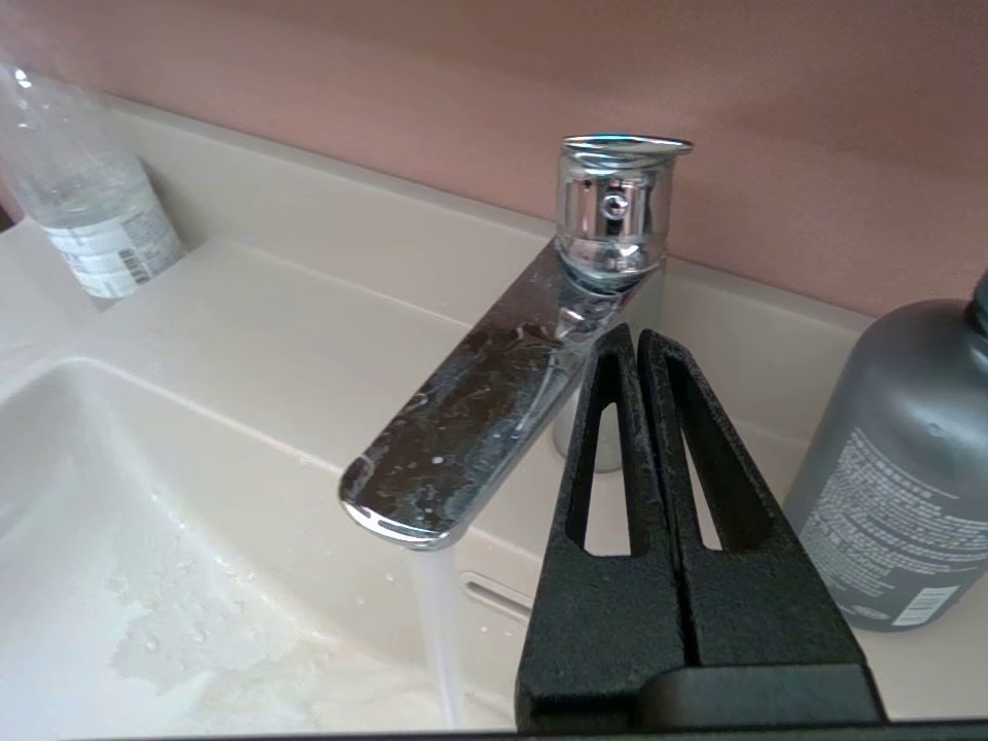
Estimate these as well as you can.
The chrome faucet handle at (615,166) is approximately 41 mm in width.
